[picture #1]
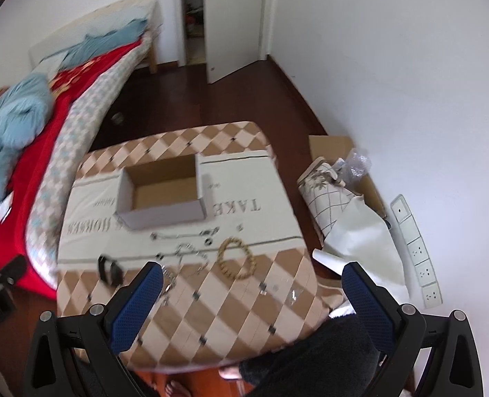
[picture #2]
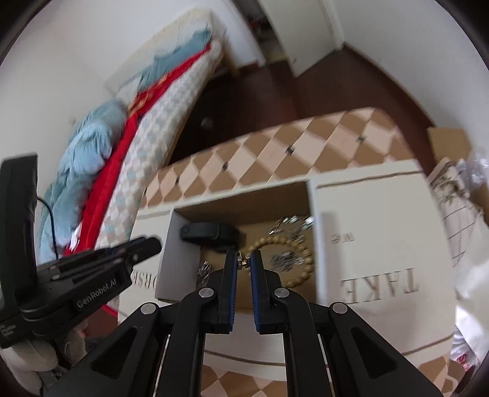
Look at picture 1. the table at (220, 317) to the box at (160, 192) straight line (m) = 0.298
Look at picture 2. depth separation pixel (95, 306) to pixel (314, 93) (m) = 0.948
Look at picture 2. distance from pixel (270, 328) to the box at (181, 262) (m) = 0.192
